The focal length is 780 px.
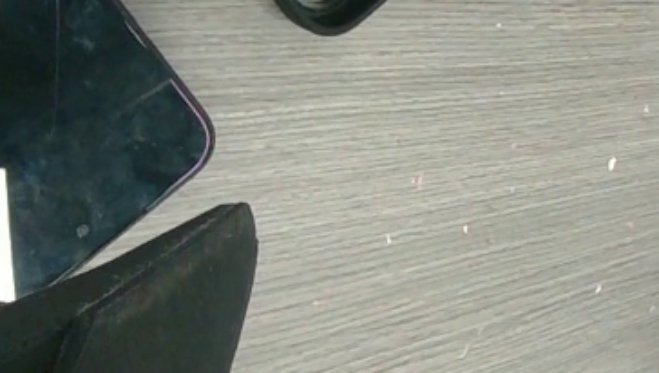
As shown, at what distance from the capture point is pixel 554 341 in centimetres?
34.9

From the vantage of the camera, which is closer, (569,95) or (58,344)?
(58,344)

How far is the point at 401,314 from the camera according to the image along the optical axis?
298 millimetres

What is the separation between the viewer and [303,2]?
23.4 centimetres

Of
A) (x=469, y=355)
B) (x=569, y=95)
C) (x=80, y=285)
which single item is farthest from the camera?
(x=469, y=355)

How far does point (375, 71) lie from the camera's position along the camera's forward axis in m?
0.256

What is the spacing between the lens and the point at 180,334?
0.122 metres

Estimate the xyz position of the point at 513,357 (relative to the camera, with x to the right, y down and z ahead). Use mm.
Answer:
(80, 75, 338)

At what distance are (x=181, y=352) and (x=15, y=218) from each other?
4.13 inches

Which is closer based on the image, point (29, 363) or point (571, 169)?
point (29, 363)

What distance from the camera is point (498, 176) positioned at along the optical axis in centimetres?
29.8

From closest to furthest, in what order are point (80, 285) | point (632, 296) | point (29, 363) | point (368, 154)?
point (29, 363)
point (80, 285)
point (368, 154)
point (632, 296)

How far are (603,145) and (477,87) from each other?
0.263 feet

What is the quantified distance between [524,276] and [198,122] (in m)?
0.163

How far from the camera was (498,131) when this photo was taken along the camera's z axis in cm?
29.0

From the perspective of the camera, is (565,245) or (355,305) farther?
(565,245)

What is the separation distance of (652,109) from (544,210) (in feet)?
0.238

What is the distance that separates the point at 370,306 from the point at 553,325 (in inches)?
4.05

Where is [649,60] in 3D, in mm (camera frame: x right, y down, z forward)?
(138, -54, 318)

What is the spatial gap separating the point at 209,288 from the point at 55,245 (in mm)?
98

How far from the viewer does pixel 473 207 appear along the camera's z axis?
297 millimetres

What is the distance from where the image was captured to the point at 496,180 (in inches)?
11.74

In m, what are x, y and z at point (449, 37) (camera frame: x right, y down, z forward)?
(0.042, -0.051, 0.265)
